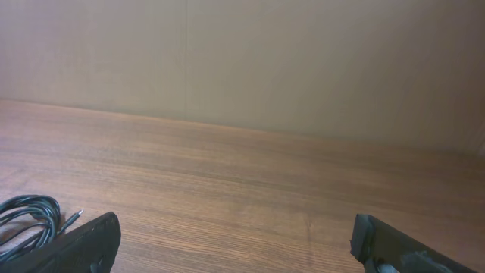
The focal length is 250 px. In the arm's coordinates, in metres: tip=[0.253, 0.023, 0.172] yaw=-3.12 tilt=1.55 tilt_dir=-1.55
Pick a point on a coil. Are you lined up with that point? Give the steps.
Coil: at (30, 216)
Going straight down, the gripper lands: below the picture
Error right in the picture ≈ -0.266 m
Error up in the picture ≈ 0.174 m
Picture right, in the arm's axes = (cos(yaw), sin(yaw)) = (cos(-3.12), sin(-3.12)) = (-1.000, -0.022)
Picture up, in the arm's axes = (-sin(yaw), cos(yaw)) = (0.022, -1.000)
Move = error right × picture right + error up × picture up = -0.266 × (-1.000, -0.022) + 0.174 × (0.022, -1.000) = (0.270, -0.168) m
Target = tip + move = (0.253, 0.023) + (0.270, -0.168) = (0.523, -0.145) m
Length of the move = √(0.270² + (-0.168)²) = 0.318 m
Lined up (within 0.02 m)? 0.318 ≥ 0.02, so no
